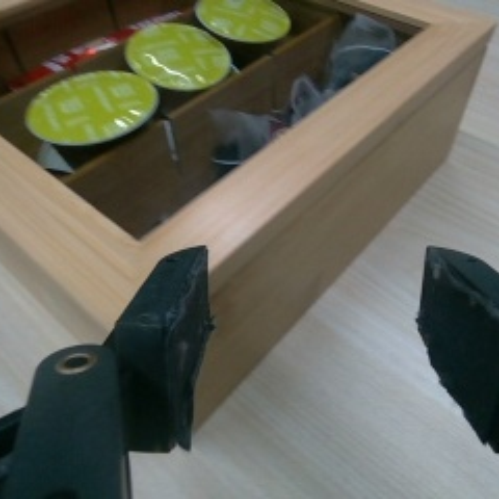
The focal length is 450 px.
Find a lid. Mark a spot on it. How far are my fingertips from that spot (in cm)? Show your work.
Where the fingertips would meet: at (311, 275), depth ≈ 11.2 cm
Lid: at (90, 109), depth ≈ 18.4 cm
Forward = object depth - fingertip depth = 18.4 - 11.2 = 7.2 cm
Right of the fingertips ≈ -8.5 cm
Down from the fingertips ≈ -6.4 cm
Total distance = √(forward² + right² + down²) = √(7.2² + (-8.5)² + (-6.4)²) = 12.8 cm
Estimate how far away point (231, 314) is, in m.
0.154
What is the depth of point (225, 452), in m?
0.178
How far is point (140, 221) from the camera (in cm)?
21.0
